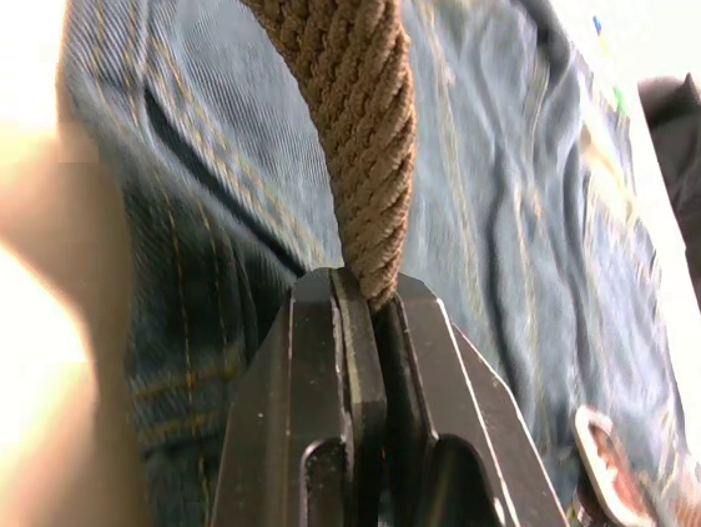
How much further from the lens than point <33, 301> is point <198, 85>? Answer: 3.3 centimeters
Assess if point <578, 520> is at a larger distance from the camera than point <363, 299>. Return a boolean. Answer: True
distance camera point <45, 19> Answer: 9.3 centimeters
How far away from the viewer does point <132, 460> sit? Answer: 8.3 centimeters
Quick one: depth of point <505, 206>? Answer: 22.8 centimeters
